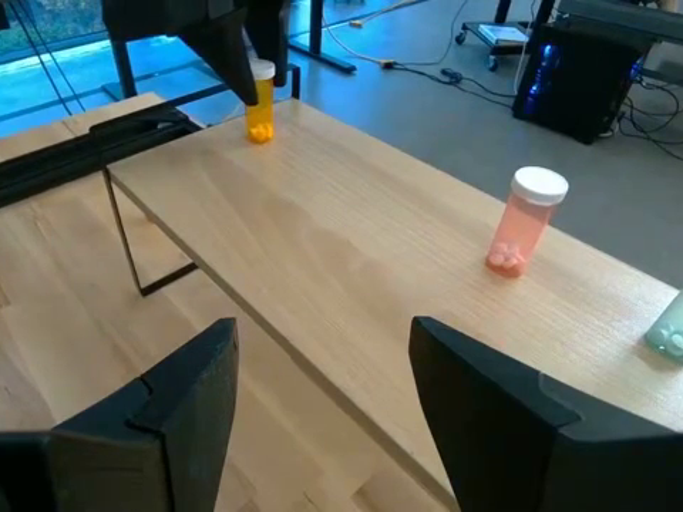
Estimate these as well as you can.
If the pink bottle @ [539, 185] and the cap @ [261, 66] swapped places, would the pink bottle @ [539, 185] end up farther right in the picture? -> no
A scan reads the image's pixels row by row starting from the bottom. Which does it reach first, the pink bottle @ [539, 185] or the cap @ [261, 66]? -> the pink bottle
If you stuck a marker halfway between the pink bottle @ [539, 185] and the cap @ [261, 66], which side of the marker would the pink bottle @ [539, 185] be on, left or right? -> right
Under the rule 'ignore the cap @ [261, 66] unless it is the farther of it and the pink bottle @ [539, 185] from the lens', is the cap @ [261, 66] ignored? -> no
